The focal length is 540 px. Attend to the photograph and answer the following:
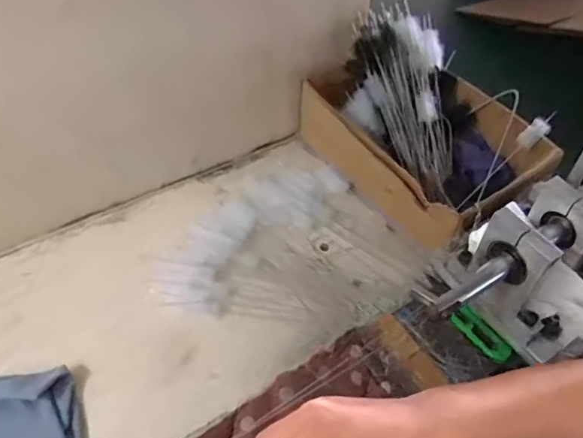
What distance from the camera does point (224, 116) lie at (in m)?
0.675

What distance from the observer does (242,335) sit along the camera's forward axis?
542 millimetres

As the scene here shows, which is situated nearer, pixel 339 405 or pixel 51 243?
pixel 339 405

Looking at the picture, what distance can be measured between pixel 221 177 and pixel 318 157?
130 mm

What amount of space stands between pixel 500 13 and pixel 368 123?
67.74 inches

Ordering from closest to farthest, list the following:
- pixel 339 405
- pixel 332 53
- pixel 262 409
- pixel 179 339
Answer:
pixel 339 405, pixel 262 409, pixel 179 339, pixel 332 53

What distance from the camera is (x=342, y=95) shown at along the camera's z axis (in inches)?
28.42

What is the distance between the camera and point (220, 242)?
1.975ft

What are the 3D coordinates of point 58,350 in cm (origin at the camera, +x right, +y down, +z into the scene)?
(-22.5, 12.8, 52.9)

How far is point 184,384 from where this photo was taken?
20.03 inches

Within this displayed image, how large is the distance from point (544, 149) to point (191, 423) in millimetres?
480

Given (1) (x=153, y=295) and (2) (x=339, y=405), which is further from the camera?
(1) (x=153, y=295)

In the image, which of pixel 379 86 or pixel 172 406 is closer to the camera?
pixel 172 406

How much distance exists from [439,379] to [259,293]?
0.208 metres

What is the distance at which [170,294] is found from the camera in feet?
1.821

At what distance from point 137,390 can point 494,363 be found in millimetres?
334

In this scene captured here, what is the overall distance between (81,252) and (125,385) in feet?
0.548

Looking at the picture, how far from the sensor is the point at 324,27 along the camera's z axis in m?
0.682

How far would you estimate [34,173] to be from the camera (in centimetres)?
59.4

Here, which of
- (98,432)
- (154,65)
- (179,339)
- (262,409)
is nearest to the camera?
(262,409)

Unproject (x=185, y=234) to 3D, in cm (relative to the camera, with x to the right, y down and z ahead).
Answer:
(-11.7, 1.8, 60.7)

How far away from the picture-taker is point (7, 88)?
0.549 m

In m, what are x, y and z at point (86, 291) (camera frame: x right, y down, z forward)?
(-0.208, 0.074, 0.559)
